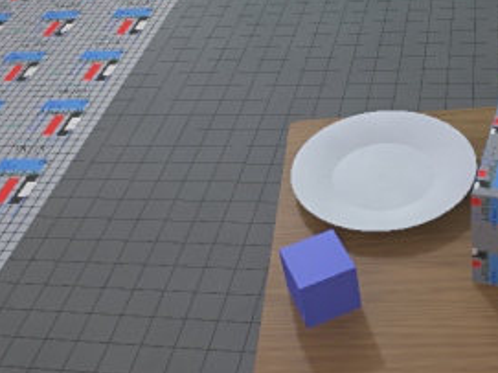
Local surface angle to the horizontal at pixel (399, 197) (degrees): 2
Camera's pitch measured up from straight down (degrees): 50
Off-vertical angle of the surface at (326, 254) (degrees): 90
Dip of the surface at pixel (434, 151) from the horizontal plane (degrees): 21
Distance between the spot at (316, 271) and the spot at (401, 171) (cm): 17.3
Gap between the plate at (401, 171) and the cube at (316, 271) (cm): 3.1
